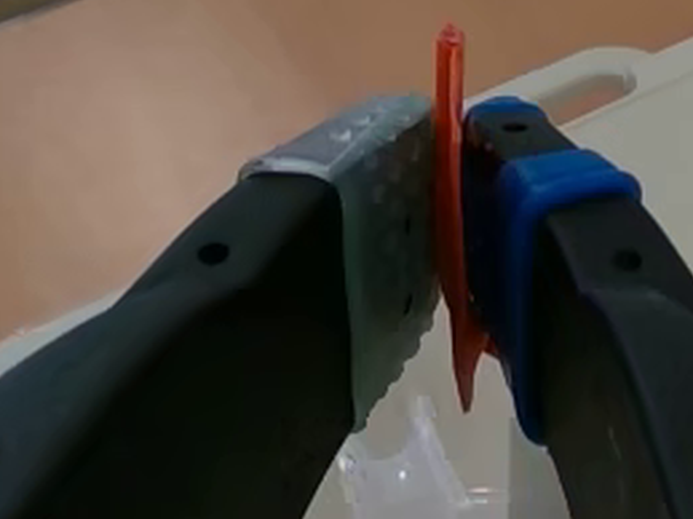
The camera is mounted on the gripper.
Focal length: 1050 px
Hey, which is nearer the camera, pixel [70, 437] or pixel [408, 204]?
Pixel [70, 437] and pixel [408, 204] differ in depth, and the closer of them is pixel [70, 437].
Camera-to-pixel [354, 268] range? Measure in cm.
The camera's distance to pixel [354, 268] comes out to 10.9 cm.
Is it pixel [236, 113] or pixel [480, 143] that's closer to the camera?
Of pixel [236, 113] and pixel [480, 143], the camera is closer to pixel [480, 143].
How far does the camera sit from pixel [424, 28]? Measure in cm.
The camera is separated from pixel [424, 28] by 79.6 cm.
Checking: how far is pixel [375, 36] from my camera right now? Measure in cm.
Pixel [375, 36] sits 80.2 cm from the camera.
